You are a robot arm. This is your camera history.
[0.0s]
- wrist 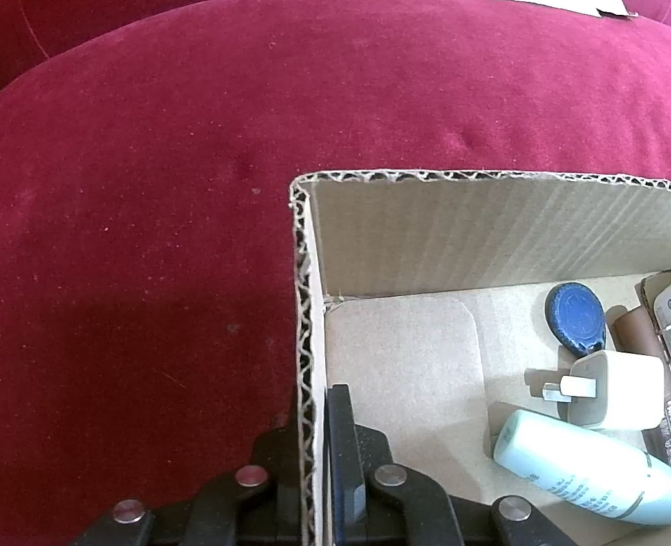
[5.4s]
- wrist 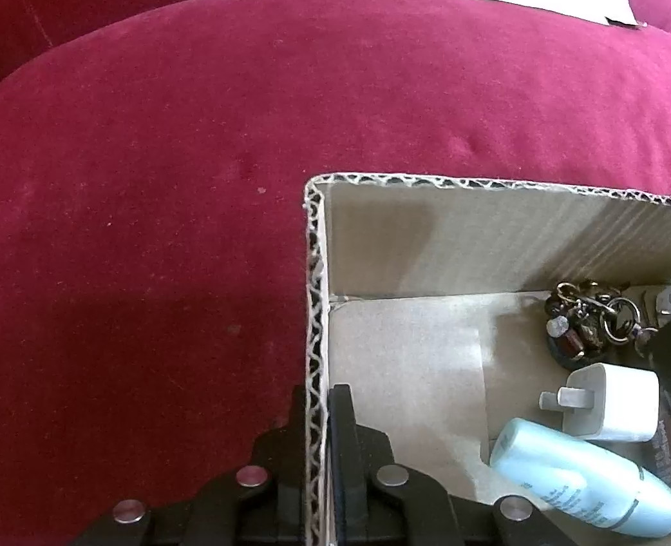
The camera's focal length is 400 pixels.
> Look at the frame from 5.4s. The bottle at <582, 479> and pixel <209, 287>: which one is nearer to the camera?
the bottle at <582, 479>
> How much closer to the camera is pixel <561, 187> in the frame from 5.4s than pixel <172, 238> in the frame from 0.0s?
66 mm
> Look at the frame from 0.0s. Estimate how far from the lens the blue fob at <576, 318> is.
135 mm
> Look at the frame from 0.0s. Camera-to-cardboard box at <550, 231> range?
112 mm
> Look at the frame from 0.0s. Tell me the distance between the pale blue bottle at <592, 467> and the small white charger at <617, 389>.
27 mm
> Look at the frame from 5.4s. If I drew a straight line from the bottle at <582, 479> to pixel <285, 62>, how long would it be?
244 mm
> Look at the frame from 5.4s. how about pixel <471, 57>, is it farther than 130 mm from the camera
yes
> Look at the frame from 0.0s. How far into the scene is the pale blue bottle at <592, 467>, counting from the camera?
94 mm
